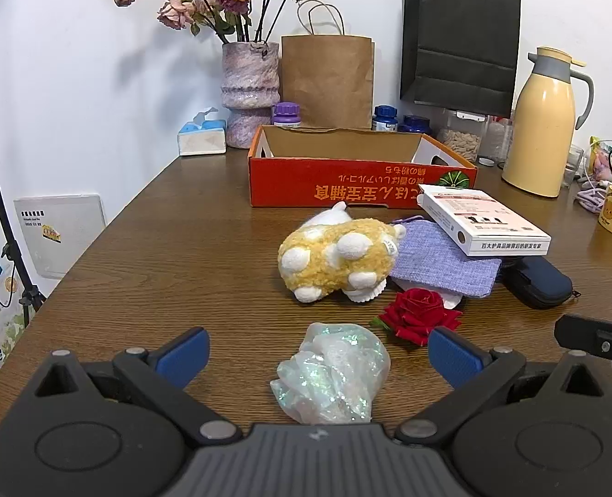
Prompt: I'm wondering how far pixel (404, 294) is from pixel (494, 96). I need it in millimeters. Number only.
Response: 643

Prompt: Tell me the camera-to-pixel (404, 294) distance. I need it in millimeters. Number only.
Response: 260

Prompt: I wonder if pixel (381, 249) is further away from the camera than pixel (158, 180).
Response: no

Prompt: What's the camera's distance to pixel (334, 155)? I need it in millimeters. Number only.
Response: 647

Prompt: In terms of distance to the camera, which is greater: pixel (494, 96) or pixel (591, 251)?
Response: pixel (494, 96)

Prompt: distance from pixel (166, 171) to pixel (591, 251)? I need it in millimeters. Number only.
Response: 746

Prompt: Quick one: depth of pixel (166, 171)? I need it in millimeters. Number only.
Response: 598

